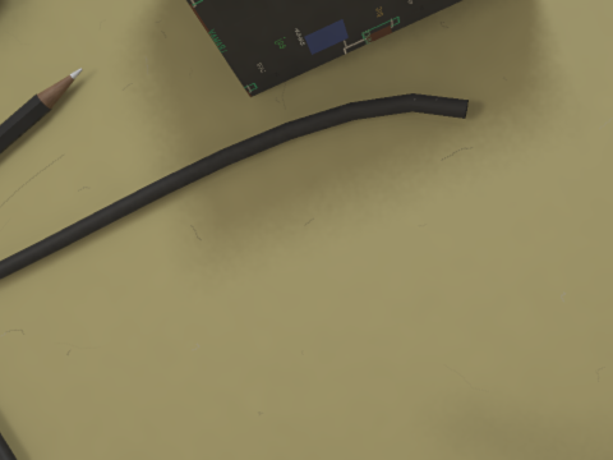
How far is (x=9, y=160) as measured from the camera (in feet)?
0.907

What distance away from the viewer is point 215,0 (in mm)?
204

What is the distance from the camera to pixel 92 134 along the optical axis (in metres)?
0.271

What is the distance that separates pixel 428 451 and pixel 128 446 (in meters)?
0.100

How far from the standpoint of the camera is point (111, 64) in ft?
0.912

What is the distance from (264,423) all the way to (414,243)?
0.077 meters

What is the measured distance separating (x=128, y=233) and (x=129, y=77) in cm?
6.4

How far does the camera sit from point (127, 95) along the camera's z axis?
0.272m

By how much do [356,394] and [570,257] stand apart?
80 mm

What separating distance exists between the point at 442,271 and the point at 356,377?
1.74 inches

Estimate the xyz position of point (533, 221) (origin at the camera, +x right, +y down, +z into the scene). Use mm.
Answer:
(73, -3, 225)

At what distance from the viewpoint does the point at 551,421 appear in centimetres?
20.9

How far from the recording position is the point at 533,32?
24.2 cm

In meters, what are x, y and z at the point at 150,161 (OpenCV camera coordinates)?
(-0.059, -0.026, 0.262)

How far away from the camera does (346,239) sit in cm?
23.7

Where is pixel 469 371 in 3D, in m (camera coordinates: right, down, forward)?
(0.051, 0.044, 0.218)

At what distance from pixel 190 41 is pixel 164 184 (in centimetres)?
6.2

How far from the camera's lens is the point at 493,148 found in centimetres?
23.5
